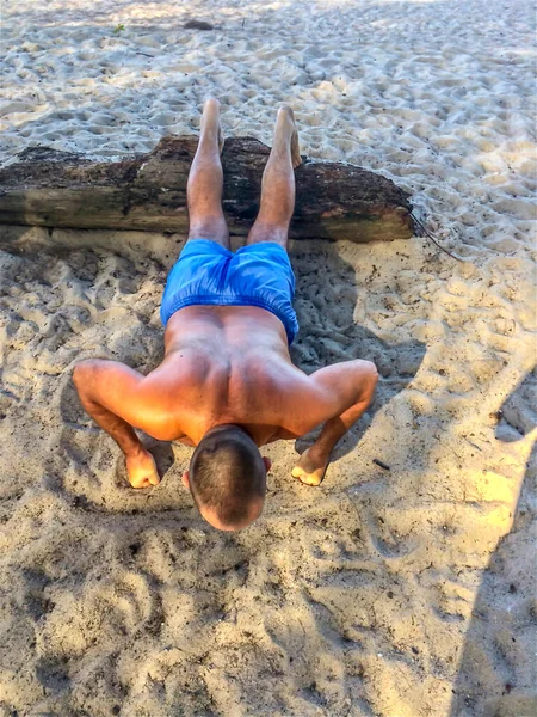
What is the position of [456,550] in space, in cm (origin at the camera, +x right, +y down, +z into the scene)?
(83, 85, 239)

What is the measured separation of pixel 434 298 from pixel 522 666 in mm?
2048

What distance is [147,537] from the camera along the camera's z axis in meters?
2.40

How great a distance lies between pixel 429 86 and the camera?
554cm

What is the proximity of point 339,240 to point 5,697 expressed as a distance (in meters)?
3.03

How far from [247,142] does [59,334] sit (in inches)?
70.6

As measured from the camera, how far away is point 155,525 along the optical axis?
246cm

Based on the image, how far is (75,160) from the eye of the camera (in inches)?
143

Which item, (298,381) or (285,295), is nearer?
(298,381)

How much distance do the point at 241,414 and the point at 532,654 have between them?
147 centimetres

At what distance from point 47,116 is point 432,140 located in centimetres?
340

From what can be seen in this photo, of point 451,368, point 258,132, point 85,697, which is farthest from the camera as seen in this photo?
point 258,132

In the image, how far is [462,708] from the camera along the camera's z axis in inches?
78.8

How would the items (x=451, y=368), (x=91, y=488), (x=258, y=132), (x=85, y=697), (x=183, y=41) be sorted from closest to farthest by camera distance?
(x=85, y=697), (x=91, y=488), (x=451, y=368), (x=258, y=132), (x=183, y=41)

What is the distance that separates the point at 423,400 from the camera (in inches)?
113

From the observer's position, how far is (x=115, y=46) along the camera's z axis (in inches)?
246

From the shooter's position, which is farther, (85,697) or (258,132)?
(258,132)

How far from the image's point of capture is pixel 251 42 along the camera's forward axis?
6.40m

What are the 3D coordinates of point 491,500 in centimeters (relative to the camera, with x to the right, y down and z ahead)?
(104, 66, 252)

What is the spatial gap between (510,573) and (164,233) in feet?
9.22

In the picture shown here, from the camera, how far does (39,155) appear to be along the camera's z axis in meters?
3.68

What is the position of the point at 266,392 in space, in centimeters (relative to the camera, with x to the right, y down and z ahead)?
(-1, 13, 212)
